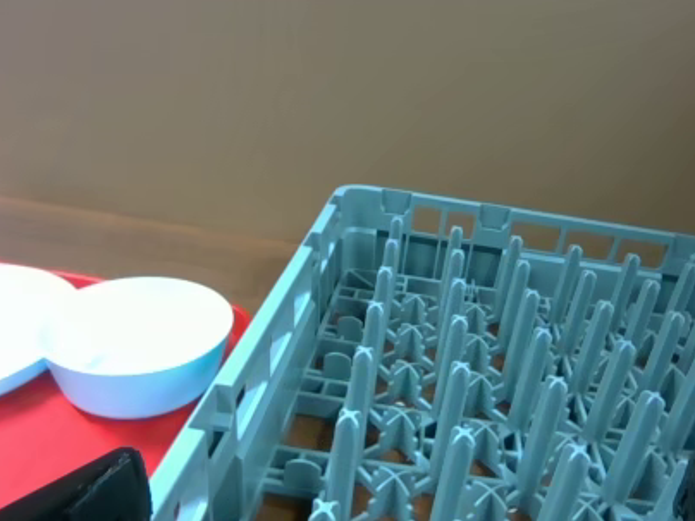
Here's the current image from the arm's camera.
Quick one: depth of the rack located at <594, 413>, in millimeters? 354mm.
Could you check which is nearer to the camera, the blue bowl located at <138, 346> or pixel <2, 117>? The blue bowl located at <138, 346>.
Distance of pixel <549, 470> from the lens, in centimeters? 31.9cm.
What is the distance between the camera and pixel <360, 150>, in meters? 0.604m.
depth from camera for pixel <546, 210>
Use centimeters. 59.2cm.
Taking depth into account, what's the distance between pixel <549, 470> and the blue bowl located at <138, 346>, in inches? 10.8in.
